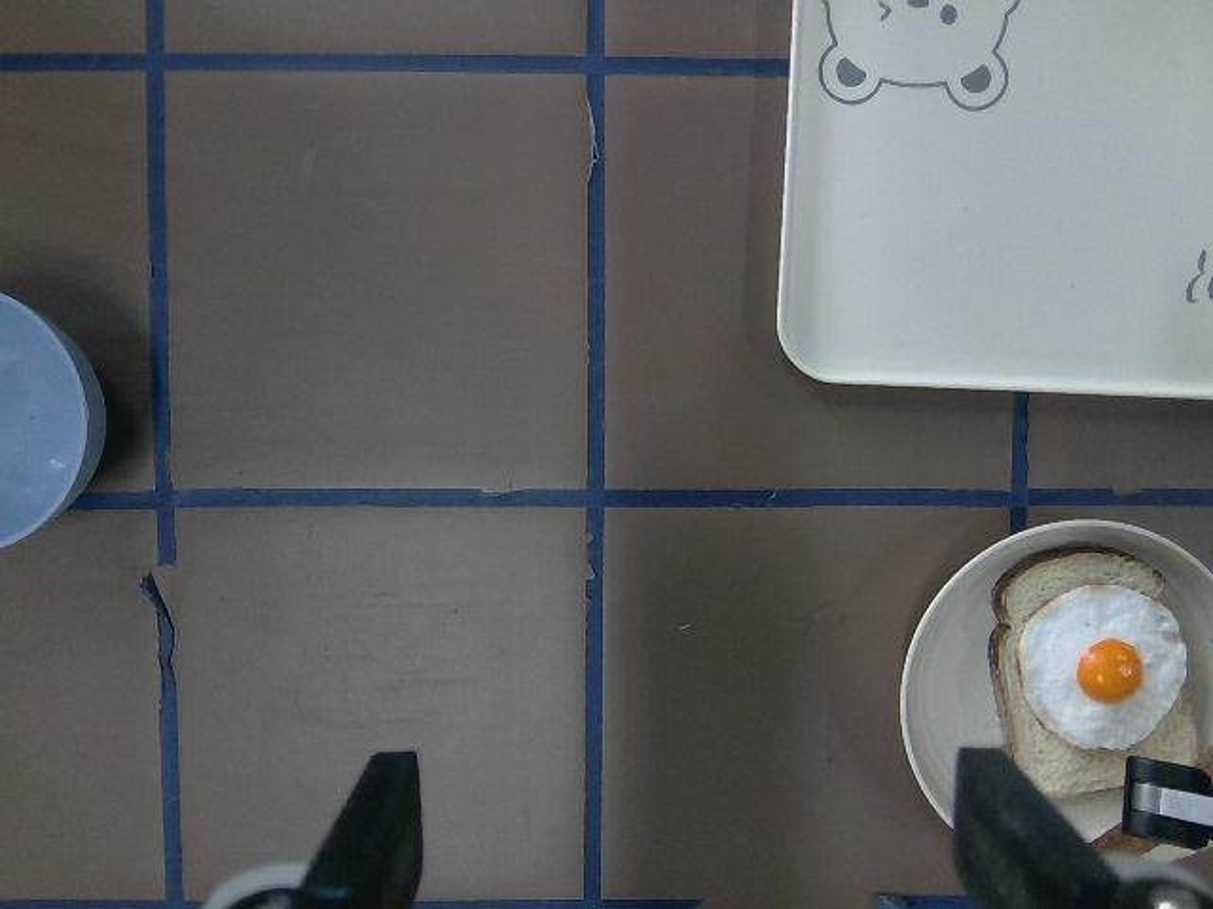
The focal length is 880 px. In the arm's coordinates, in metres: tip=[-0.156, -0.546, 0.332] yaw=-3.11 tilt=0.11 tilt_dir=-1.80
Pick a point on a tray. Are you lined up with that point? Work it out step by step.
Tray: pixel (999, 180)
Going straight down, the gripper lands at: (623, 553)
Gap right in the image ≈ 0.211 m
Gap up in the image ≈ 0.202 m
Image right, in the arm's axes = (cos(yaw), sin(yaw)) = (cos(-3.11), sin(-3.11)) = (-1.000, -0.032)
Image up, in the arm's axes = (-sin(yaw), cos(yaw)) = (0.032, -1.000)
Move = gap right * image right + gap up * image up = 0.211 * (-1.000, -0.032) + 0.202 * (0.032, -1.000) = (-0.205, -0.209) m
Target = tip + move = (-0.156, -0.546) + (-0.205, -0.209) = (-0.361, -0.755) m
Length of the move = sqrt((-0.205)^2 + (-0.209)^2) = 0.293 m
Lined up (within 0.02 m)? 0.293 >= 0.02, so no
